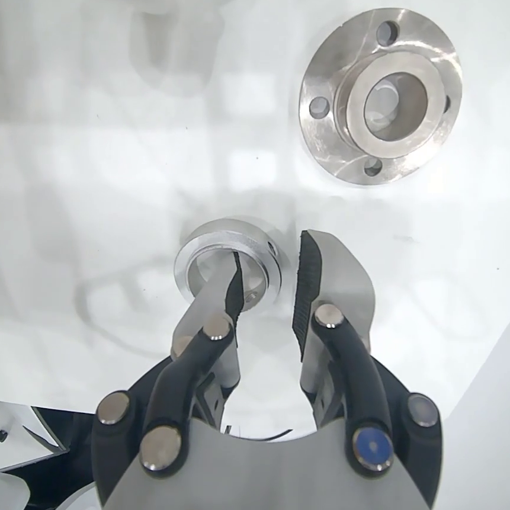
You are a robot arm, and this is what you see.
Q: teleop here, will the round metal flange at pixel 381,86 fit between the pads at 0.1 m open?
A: yep
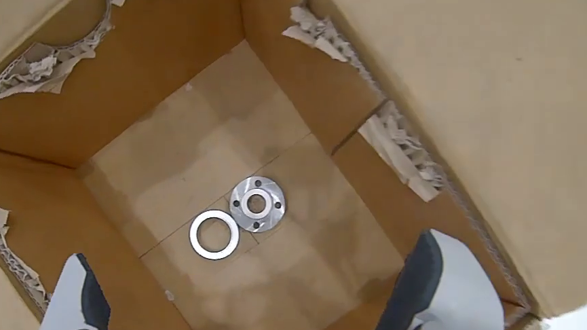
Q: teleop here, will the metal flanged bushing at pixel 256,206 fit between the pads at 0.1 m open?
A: yep
